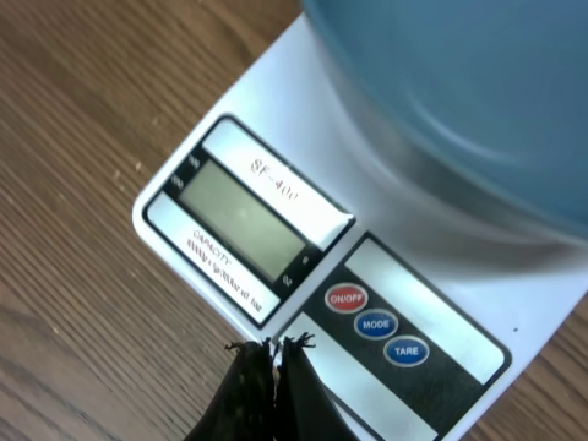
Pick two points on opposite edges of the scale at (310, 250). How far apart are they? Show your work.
True size ≈ 15.1 cm
Edges: (206, 115), (520, 373)
Apparent size = sqrt((520 - 206)^2 + (373 - 115)^2) = 406 px
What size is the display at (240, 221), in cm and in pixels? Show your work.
True size ≈ 5.1 cm
Edges: (192, 178), (288, 263)
Apparent size = sqrt((288 - 192)^2 + (263 - 178)^2) = 128 px
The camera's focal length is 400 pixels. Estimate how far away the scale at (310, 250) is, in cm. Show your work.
Distance from the camera = focal length * true size / apparent size = 400 * 15.1 / 406 = 14.9 cm
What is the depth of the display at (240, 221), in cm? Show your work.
Distance from the camera = focal length * true size / apparent size = 400 * 5.1 / 128 = 15.9 cm
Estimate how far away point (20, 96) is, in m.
0.19
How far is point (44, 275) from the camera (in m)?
0.17
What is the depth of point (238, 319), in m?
0.15
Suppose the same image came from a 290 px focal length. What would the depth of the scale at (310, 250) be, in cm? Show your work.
Distance from the camera = focal length * true size / apparent size = 290 * 15.1 / 406 = 10.8 cm
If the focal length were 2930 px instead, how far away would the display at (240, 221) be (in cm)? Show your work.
Distance from the camera = focal length * true size / apparent size = 2930 * 5.1 / 128 = 116.7 cm
